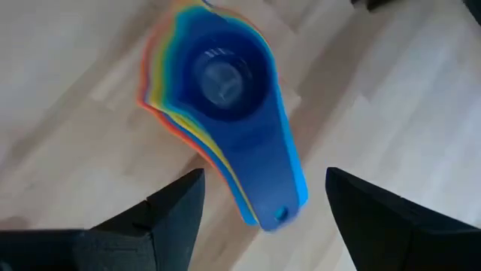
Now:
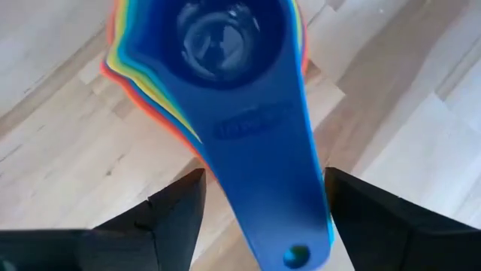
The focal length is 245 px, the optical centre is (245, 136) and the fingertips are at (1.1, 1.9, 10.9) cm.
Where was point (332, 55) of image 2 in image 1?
[293, 68]
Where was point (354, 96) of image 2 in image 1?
[308, 99]
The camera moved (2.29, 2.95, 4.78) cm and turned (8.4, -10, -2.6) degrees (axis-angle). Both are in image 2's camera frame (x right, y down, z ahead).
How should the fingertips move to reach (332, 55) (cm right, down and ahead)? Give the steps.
Match in image 1: (293, 68)
Lens distortion: small
Corrected for the turn = (293, 68) rotated by (-8.4, 10, 2.6) degrees = (340, 106)
Shift in y = 106 - 55 = 51 px
Pixels from centre = 106 - 136 = -30 px
Depth = (focal length * move down - pixels from centre * move ahead) / shift = (245 * 2.95 - (-30) * 4.78) / 51 = (722.75 - (-143.4)) / 51 = 866.15 / 51 = 17.0 cm
Right of the camera = (x - centre x) * depth / focal length = (332 - 245) * 17.0 / 245 = 6.0 cm
Down from the camera = (y - centre y) * depth / focal length = (55 - 136) * 17.0 / 245 = -5.6 cm
From the fingertips = (right, down, depth) - fingertips = (6.0, -5.6, 17.0) - (1.1, 1.9, 10.9) = (4.9, -7.5, 6.1) cm
Between the fingers? no
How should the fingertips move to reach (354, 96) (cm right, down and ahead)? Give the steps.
Match in image 1: (308, 99)
Lens distortion: small
Corrected for the turn = (308, 99) rotated by (-8.4, 10, 2.6) degrees = (356, 138)
Shift in y = 138 - 96 = 42 px
Pixels from centre = 138 - 136 = 2 px
Depth = (focal length * move down - pixels from centre * move ahead) / shift = (245 * 2.95 - 2 * 4.78) / 42 = (722.75 - 9.56) / 42 = 713.19 / 42 = 17.0 cm
Right of the camera = (x - centre x) * depth / focal length = (354 - 245) * 17.0 / 245 = 7.6 cm
Down from the camera = (y - centre y) * depth / focal length = (96 - 136) * 17.0 / 245 = -2.8 cm
From the fingertips = (right, down, depth) - fingertips = (7.6, -2.8, 17.0) - (1.1, 1.9, 10.9) = (6.5, -4.7, 6.1) cm
Between the fingers? no
